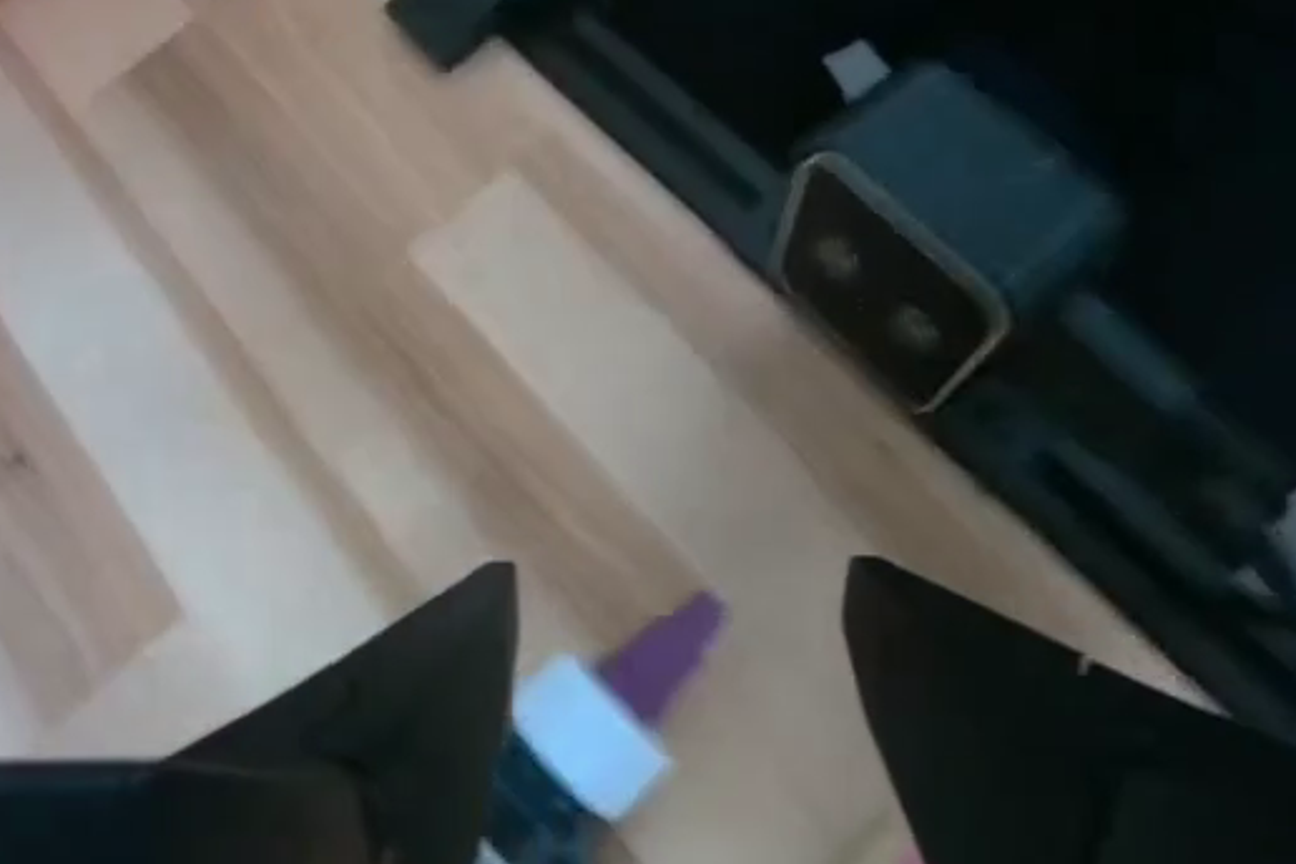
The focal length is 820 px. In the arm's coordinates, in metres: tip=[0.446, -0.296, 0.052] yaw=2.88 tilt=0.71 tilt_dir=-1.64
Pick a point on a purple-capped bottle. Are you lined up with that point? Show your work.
Purple-capped bottle: pixel (594, 729)
Going straight down, the gripper lands at: (714, 642)
Gap right in the picture ≈ -0.018 m
Gap up in the picture ≈ -0.016 m
Picture right, in the arm's axes = (cos(yaw), sin(yaw)) = (cos(2.88), sin(2.88)) = (-0.966, 0.259)
Picture up, in the arm's axes = (-sin(yaw), cos(yaw)) = (-0.259, -0.966)
Move = gap right * picture right + gap up * picture up = -0.018 * (-0.966, 0.259) + (-0.016) * (-0.259, -0.966) = (0.022, 0.011) m
Target = tip + move = (0.446, -0.296) + (0.022, 0.011) = (0.468, -0.285) m
Distance to move = sqrt(0.022^2 + 0.011^2) = 0.025 m
Lined up (within 0.02 m)? 0.025 >= 0.02, so no
